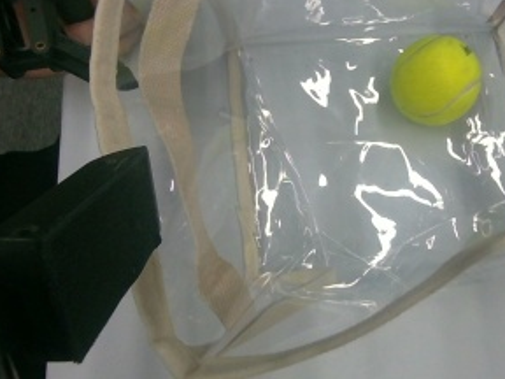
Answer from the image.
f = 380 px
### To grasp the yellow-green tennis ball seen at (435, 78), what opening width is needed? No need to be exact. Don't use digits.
Six centimetres.

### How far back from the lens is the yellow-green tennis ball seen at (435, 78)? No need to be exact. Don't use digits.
Twenty-six centimetres.

